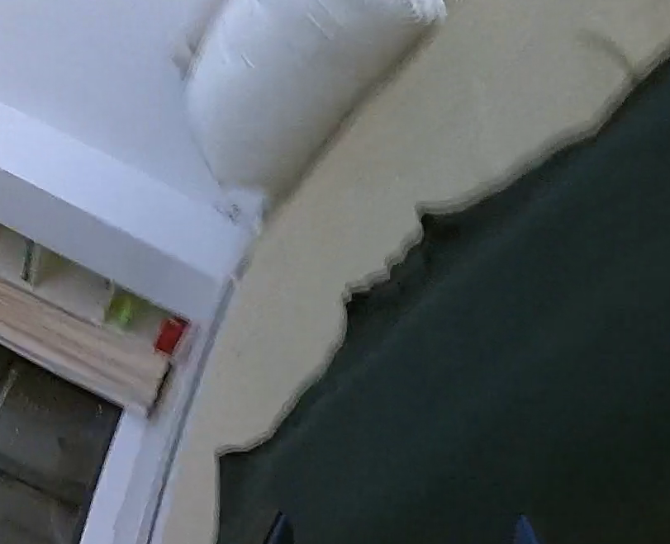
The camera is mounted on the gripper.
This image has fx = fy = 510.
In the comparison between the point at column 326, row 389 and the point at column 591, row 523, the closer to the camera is the point at column 591, row 523.
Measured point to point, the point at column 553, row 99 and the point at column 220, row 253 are 184.8 centimetres apart.
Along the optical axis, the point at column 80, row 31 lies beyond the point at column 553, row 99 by 140.5 centimetres.
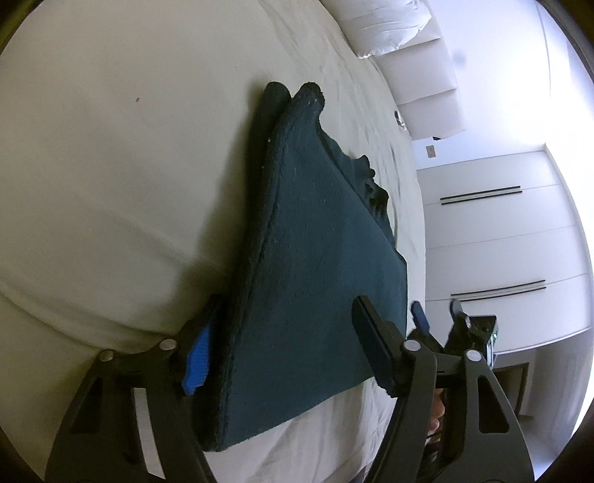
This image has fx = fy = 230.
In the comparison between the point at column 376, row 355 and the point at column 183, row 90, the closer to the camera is the point at column 376, row 355.
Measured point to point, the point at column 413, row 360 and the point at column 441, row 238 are 214.4 centimetres apart.
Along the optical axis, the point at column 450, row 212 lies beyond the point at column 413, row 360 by 171.8 centimetres.
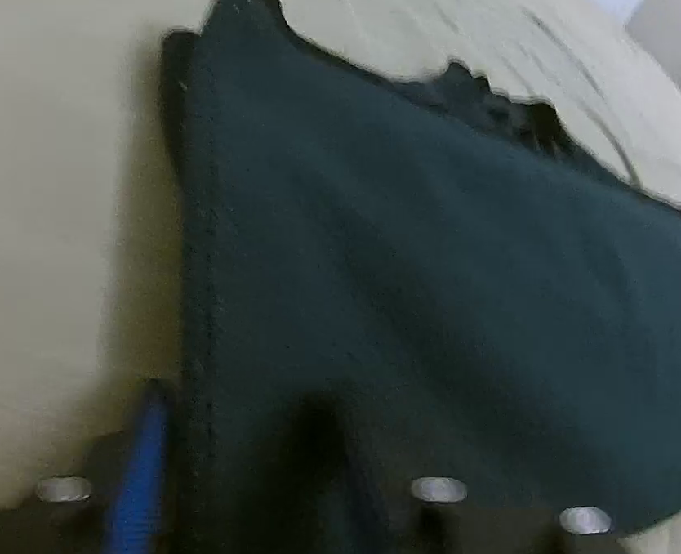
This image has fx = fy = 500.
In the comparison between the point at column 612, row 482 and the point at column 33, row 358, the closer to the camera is the point at column 33, row 358.
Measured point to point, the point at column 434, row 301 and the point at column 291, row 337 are 6.0 centimetres apart.
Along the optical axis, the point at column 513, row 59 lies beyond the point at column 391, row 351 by 29.6 centimetres.
